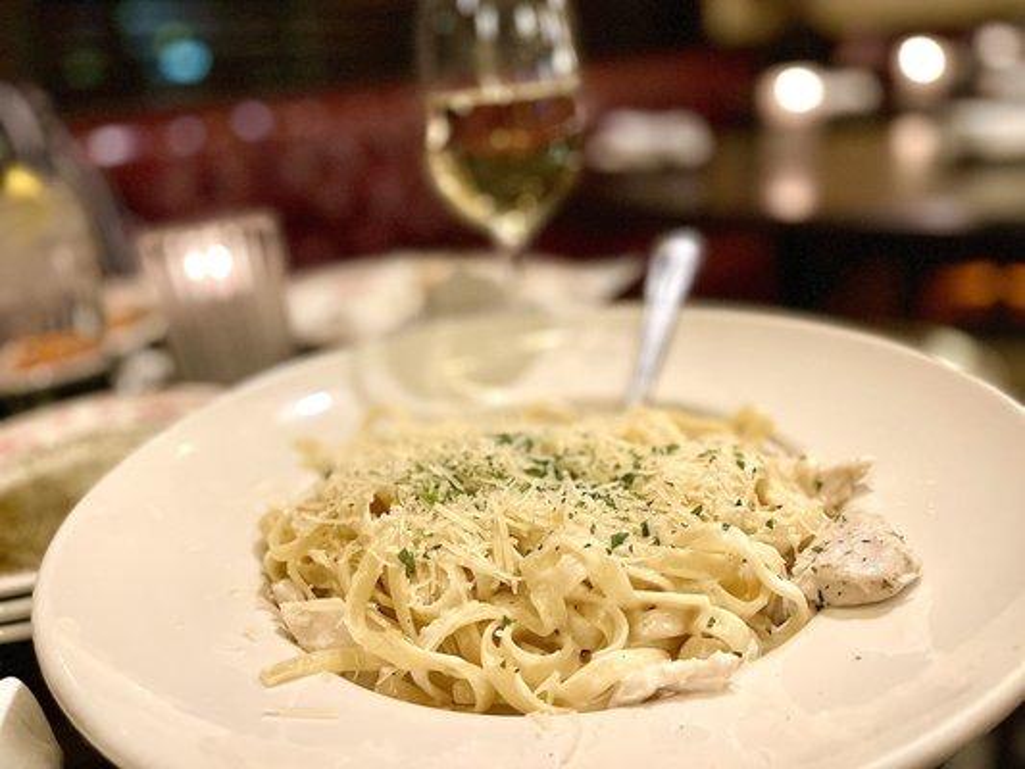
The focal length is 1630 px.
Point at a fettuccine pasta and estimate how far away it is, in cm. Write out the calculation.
Pixel: (545, 558)
Opposite edges: (268, 575), (839, 512)
Apparent size = sqrt((839 - 268)**2 + (575 - 512)**2) = 574 px
True size ~ 17.9 cm
Depth = focal length * true size / apparent size = 1630 * 17.9 / 574 = 50.8 cm
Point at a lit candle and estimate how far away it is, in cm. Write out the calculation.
Pixel: (222, 295)
Opposite edges: (202, 222), (241, 377)
Apparent size = sqrt((241 - 202)**2 + (377 - 222)**2) = 160 px
True size ~ 7.3 cm
Depth = focal length * true size / apparent size = 1630 * 7.3 / 160 = 74.4 cm
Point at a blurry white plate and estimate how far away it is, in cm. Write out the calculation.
Pixel: (412, 279)
Opposite edges: (289, 302), (643, 268)
Apparent size = sqrt((643 - 289)**2 + (302 - 268)**2) = 356 px
True size ~ 17.4 cm
Depth = focal length * true size / apparent size = 1630 * 17.4 / 356 = 79.7 cm
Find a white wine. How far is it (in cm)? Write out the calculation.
Pixel: (504, 154)
Opposite edges: (452, 208), (575, 81)
Apparent size = sqrt((575 - 452)**2 + (208 - 81)**2) = 177 px
True size ~ 7.7 cm
Depth = focal length * true size / apparent size = 1630 * 7.7 / 177 = 70.9 cm
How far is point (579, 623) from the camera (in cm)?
50.1
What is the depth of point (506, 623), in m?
0.503
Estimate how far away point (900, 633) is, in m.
0.461
